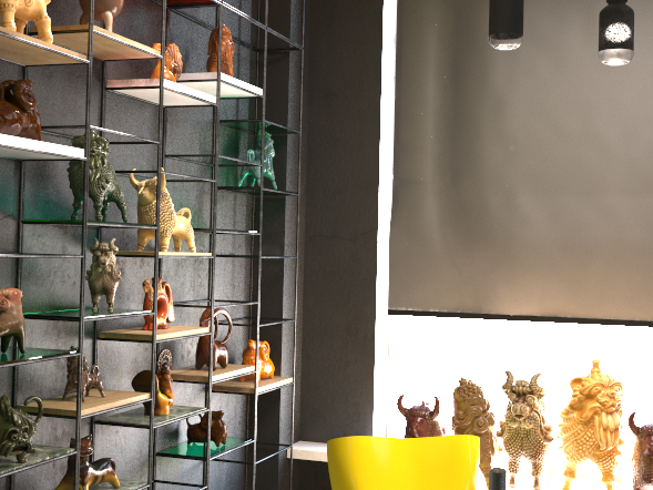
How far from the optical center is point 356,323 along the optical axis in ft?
18.1

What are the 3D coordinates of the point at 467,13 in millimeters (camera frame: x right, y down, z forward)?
(766, -1257, 5295)

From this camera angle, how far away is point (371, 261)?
547 cm

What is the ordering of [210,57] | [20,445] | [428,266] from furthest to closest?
[428,266] → [210,57] → [20,445]

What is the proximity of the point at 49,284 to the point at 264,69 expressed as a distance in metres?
1.68

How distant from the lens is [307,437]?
5.59m

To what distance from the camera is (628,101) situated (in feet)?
16.5

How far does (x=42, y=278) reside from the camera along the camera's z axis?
3636mm

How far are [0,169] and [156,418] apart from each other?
124 centimetres

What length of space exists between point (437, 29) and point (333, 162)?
939mm

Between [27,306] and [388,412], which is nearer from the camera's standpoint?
[27,306]

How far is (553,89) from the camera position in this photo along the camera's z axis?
5.14 metres

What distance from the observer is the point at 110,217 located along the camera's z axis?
4050 millimetres

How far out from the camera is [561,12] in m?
5.13

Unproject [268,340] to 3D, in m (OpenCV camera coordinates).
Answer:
(-0.31, 0.52, 5.36)

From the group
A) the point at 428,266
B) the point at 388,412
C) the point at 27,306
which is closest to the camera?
the point at 27,306

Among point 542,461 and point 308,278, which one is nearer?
point 542,461

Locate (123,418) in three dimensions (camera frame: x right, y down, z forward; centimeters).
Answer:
(-83, 71, 402)

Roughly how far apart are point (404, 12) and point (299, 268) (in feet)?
5.08

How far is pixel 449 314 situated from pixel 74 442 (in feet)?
7.84

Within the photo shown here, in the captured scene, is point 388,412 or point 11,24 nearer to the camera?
point 11,24

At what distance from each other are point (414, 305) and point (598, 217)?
3.59ft

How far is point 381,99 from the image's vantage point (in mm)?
5482
